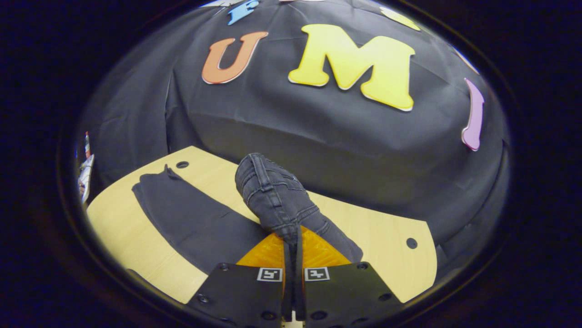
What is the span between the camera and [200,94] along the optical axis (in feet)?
1.294

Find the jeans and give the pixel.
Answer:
[273, 200]

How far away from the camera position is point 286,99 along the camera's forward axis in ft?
1.171

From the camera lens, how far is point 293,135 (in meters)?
0.393

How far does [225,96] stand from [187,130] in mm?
235

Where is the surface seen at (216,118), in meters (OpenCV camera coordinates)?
(-0.262, -0.198, 0.439)

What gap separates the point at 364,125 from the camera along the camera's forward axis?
12.69 inches

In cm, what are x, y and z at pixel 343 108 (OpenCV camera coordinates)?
(13.1, -16.9, 32.3)

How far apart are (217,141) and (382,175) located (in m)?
0.577

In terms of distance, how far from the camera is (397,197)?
392mm

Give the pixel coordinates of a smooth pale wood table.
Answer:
(378, 236)

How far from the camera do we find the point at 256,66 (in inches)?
13.31

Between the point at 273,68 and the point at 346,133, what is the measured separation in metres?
0.299

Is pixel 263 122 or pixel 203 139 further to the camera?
pixel 203 139

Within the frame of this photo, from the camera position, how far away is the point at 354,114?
319mm

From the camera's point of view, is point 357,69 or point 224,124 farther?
point 224,124

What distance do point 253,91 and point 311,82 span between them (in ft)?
0.585

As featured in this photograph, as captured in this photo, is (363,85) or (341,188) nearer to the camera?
(363,85)

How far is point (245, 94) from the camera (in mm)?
387
